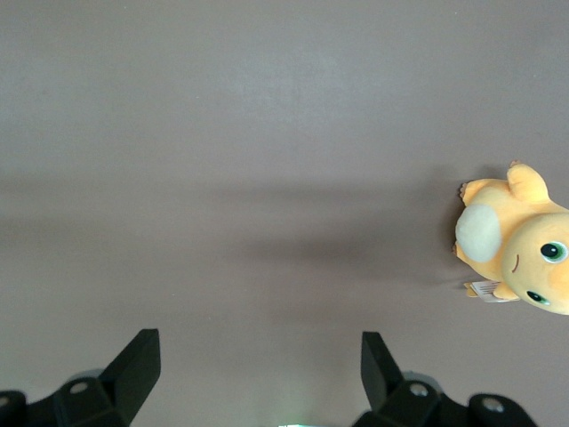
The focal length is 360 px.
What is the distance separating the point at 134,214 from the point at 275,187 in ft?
0.79

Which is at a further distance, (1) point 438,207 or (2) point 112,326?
(2) point 112,326

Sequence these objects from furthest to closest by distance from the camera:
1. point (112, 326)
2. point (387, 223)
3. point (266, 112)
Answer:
1. point (112, 326)
2. point (387, 223)
3. point (266, 112)

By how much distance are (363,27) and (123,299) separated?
598 millimetres

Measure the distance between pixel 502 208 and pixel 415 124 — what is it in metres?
0.17

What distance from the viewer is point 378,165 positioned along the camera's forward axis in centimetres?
55.8

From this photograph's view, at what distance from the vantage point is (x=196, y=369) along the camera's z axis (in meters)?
0.67

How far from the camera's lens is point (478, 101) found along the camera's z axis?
528 millimetres

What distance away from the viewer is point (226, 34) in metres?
0.52

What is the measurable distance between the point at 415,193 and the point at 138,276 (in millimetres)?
493

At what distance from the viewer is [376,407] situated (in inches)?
4.44

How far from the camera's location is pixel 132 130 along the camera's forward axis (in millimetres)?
554

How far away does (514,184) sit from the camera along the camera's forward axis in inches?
18.19

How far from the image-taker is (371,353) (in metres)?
0.12

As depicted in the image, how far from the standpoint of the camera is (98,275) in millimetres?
625

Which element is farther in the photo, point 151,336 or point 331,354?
point 331,354

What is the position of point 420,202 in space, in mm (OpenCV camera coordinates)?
(212, -14, 572)

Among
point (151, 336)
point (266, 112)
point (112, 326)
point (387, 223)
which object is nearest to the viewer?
point (151, 336)

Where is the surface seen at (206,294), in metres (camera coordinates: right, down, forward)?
(-0.148, 0.148, 0.628)

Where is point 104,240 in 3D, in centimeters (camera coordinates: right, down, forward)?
(-31.7, 5.1, 60.5)

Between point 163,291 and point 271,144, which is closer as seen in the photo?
point 271,144

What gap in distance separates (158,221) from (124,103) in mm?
191

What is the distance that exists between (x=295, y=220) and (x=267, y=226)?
0.160 feet
